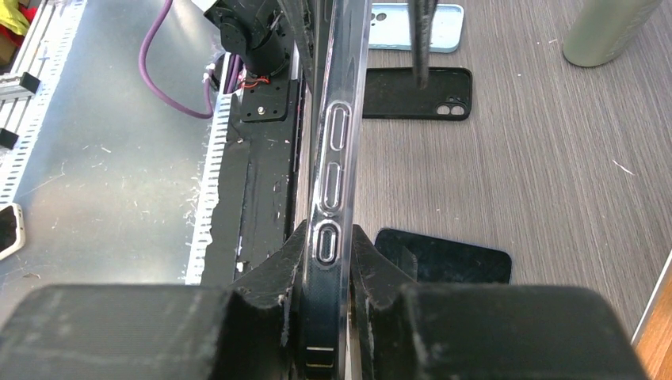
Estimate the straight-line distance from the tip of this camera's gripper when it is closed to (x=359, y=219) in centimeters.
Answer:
26.8

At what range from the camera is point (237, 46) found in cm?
43.6

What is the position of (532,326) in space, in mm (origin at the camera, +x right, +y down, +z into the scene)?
(19, 13, 32)

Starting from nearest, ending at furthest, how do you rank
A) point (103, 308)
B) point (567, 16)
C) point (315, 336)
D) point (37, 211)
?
point (103, 308) → point (315, 336) → point (567, 16) → point (37, 211)

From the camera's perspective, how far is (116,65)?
0.600 metres

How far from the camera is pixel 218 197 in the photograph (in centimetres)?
46.3

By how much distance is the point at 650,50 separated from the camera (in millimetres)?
412

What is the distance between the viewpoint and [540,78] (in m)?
0.429

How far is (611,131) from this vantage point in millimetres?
389

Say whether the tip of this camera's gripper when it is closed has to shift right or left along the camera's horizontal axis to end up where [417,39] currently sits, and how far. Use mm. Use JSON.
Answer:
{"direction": "right", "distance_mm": 40}

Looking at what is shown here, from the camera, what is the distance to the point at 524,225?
1.227ft

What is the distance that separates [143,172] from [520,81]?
1.759 ft

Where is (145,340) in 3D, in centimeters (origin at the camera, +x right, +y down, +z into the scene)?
(-1.8, 1.4, 3.2)

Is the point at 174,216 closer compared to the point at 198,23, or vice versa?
the point at 174,216

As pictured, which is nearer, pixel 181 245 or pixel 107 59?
pixel 181 245

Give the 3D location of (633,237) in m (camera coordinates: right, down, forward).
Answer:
(0.303, 0.048, 0.348)

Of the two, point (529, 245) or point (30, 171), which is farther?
point (30, 171)

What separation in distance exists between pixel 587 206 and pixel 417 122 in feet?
0.696

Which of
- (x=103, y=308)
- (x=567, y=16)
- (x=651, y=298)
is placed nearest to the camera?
(x=103, y=308)

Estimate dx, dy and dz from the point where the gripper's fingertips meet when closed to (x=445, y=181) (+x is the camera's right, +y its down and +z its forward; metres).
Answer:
(0.132, -0.028, 0.260)

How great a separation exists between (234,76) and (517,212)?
0.442 meters

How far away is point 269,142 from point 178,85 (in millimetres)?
208

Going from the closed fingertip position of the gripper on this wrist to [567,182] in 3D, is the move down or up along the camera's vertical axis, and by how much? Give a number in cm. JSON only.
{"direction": "up", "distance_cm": 2.6}

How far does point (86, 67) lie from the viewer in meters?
0.614

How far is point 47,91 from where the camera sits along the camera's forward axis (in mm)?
612

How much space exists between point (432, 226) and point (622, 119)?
0.251 m

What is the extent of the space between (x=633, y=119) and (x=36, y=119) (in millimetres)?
889
